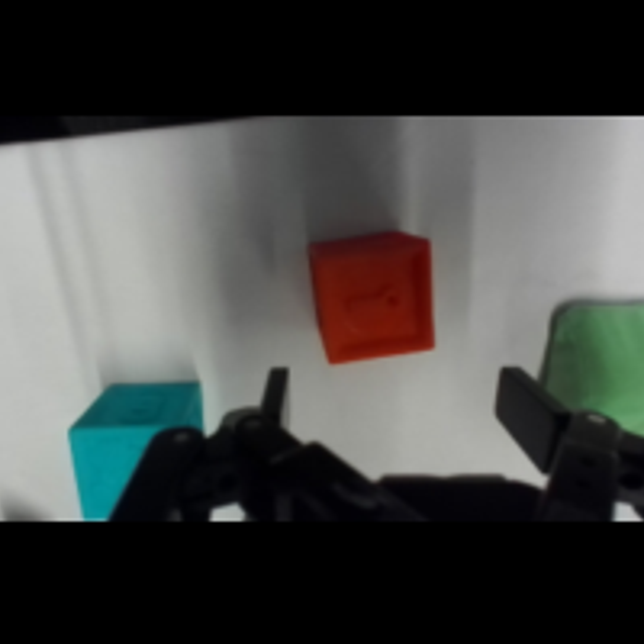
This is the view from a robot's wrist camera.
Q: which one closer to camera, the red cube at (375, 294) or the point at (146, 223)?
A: The red cube at (375, 294)
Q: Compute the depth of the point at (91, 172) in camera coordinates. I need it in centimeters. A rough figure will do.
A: About 21 centimeters
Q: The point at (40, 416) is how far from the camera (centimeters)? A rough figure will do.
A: About 25 centimeters
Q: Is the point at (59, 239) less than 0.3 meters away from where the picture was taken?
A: Yes
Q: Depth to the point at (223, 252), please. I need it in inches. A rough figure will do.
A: About 9 inches
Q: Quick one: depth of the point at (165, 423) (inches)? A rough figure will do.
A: About 8 inches
